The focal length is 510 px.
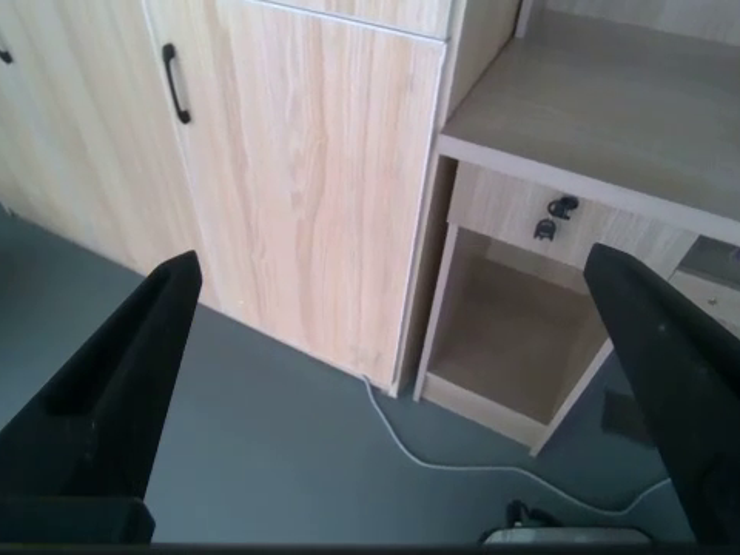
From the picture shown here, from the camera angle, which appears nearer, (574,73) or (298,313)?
(574,73)

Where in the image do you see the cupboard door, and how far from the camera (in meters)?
[313, 156], 0.729 meters

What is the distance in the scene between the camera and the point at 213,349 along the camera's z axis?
3.917 ft

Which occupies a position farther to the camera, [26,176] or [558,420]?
[26,176]

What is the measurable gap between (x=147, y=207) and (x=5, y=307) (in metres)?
0.563

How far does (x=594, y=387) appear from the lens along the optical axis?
1164 mm

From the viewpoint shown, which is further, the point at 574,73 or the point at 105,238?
the point at 105,238

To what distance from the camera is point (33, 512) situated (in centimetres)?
6.2

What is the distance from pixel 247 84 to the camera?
2.275ft

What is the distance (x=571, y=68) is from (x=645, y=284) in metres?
0.748

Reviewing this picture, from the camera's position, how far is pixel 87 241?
4.105 feet

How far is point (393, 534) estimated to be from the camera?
95.2 centimetres

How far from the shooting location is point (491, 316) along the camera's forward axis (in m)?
1.142

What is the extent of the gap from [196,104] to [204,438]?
68.6cm

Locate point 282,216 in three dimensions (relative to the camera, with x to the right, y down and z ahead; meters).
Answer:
(-0.147, -0.101, 0.847)

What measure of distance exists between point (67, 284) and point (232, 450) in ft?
2.175

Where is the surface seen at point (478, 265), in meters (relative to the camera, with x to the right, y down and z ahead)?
(0.251, -0.024, 1.177)

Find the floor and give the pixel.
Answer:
(282,447)

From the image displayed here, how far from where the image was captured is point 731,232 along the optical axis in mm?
557
